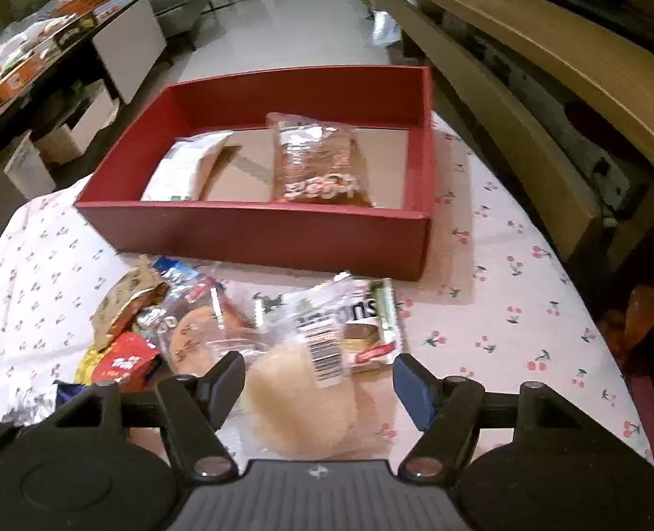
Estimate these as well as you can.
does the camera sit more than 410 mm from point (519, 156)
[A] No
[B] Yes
[A]
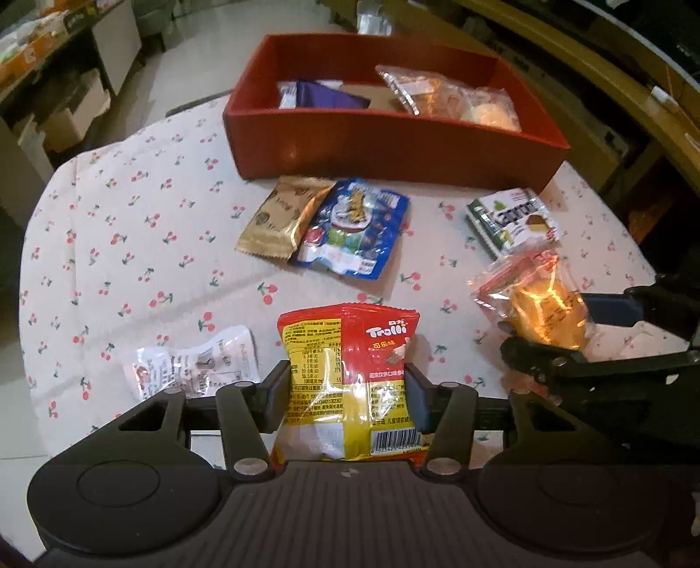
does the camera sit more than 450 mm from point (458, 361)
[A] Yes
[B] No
[B]
